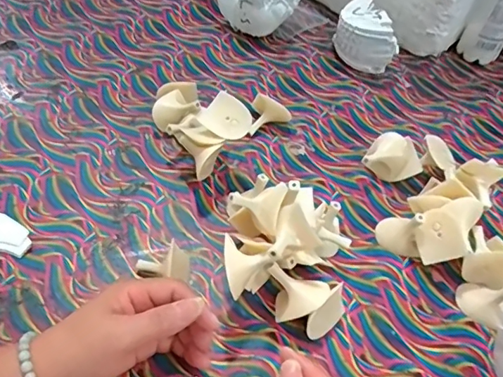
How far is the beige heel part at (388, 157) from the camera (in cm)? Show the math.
Edge pixels: (362, 163), (413, 142)
Actual span ≈ 6.1 cm
Span in the image = √((413 - 362)² + (163 - 142)²) = 55 px
Focal length ≈ 490 px
Distance from the camera = focal length · actual span / span in the image = 490 · 6.1 / 55 = 54.3 cm
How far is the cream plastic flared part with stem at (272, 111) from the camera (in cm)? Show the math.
Edge pixels: (249, 133), (291, 114)
Actual span ≈ 5.5 cm
Span in the image = √((291 - 249)² + (133 - 114)²) = 46 px
Distance from the camera = focal length · actual span / span in the image = 490 · 5.5 / 46 = 58.6 cm
